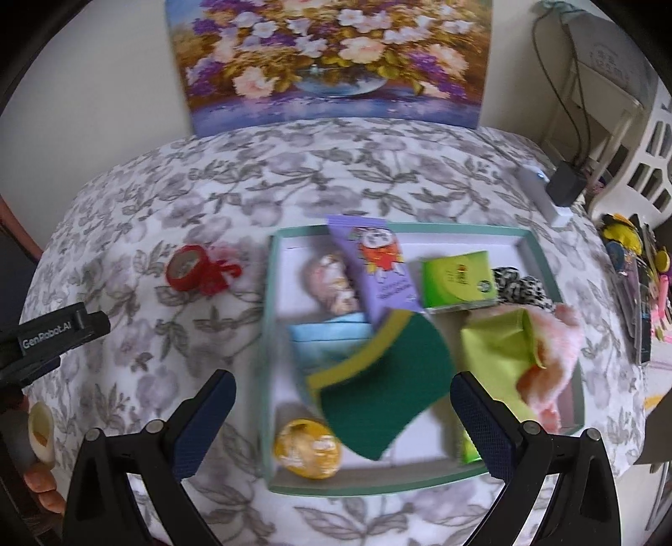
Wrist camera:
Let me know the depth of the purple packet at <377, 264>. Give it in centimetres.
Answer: The range from the camera to the purple packet at <377, 264> is 19.9 centimetres.
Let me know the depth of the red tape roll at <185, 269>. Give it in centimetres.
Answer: The range from the camera to the red tape roll at <185, 269> is 26.8 centimetres.
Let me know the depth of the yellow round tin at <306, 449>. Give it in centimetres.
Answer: The range from the camera to the yellow round tin at <306, 449> is 16.3 centimetres.
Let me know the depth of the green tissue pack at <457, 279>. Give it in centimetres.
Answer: The range from the camera to the green tissue pack at <457, 279> is 20.6 centimetres.
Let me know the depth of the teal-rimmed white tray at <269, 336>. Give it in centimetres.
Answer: The range from the camera to the teal-rimmed white tray at <269, 336> is 20.4 centimetres.
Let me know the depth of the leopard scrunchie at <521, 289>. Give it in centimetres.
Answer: The range from the camera to the leopard scrunchie at <521, 289> is 20.2 centimetres.
